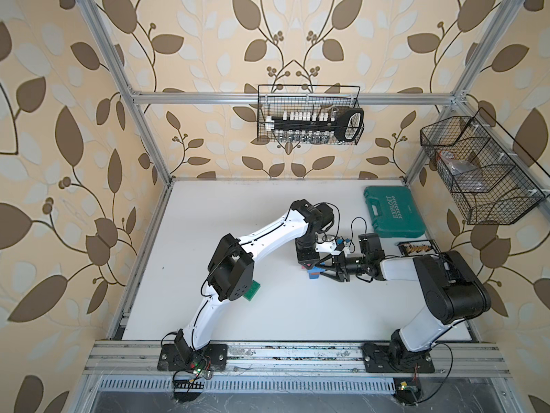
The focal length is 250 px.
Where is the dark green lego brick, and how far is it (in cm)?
(254, 287), 88.2 cm
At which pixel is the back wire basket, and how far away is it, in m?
(273, 100), 0.926 m
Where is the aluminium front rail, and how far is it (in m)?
(100, 359), 0.765 m
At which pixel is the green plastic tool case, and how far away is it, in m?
(394, 212), 1.036 m
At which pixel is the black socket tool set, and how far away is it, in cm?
(340, 124), 84.8 cm
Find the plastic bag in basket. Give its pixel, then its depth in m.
(466, 176), 0.710 m
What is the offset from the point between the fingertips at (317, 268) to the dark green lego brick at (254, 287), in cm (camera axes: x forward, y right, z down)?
-0.1, -22.1, 6.4
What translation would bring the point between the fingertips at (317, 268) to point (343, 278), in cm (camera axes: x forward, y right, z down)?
-4.2, 7.9, 2.3
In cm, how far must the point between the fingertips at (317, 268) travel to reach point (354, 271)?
12.7
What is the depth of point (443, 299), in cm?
46.8
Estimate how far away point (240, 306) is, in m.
0.89
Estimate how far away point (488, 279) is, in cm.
81.4
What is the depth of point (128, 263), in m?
0.96
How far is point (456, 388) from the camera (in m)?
0.71
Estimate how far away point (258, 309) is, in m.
0.89
